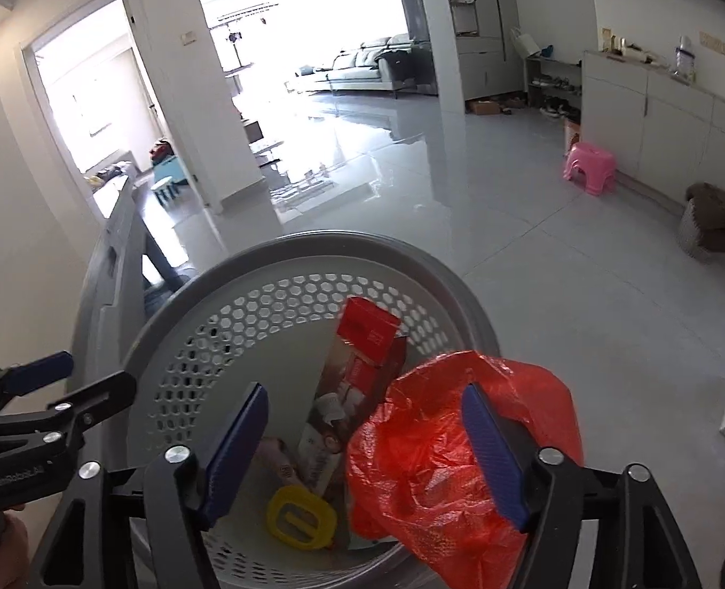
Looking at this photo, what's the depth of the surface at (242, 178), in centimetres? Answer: Roughly 217.3 cm.
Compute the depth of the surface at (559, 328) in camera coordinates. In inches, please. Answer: Roughly 37.3 in.
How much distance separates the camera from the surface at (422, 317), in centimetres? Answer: Roughly 22.5 cm.
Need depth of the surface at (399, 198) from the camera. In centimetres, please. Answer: Roughly 174.6 cm.
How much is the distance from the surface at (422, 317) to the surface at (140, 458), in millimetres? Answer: Roughly 227 mm.
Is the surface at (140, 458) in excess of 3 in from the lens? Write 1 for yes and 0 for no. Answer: 1
